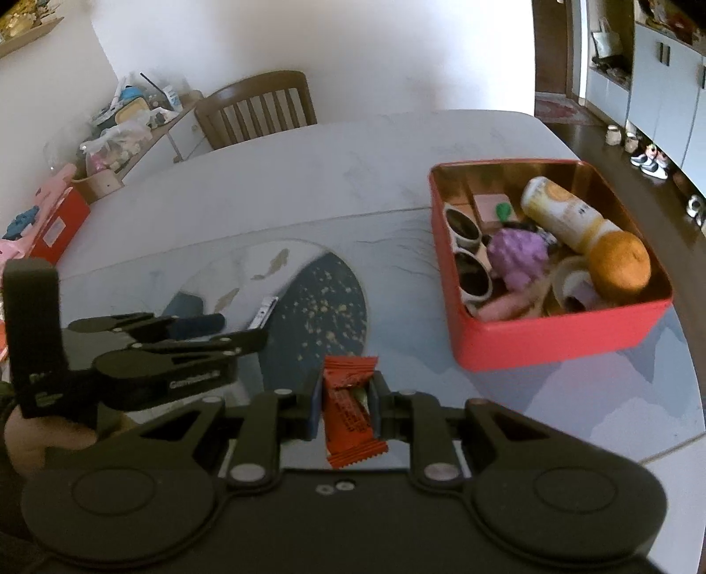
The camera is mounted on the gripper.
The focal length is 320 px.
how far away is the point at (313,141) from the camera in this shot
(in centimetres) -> 50.2 cm.
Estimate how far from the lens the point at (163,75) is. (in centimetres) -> 91.0 cm.
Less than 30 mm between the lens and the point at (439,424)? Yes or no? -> No.
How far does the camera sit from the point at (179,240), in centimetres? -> 42.2 cm.
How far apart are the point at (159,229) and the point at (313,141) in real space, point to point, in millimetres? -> 292 mm.
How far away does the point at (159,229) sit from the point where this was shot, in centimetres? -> 46.2 cm.
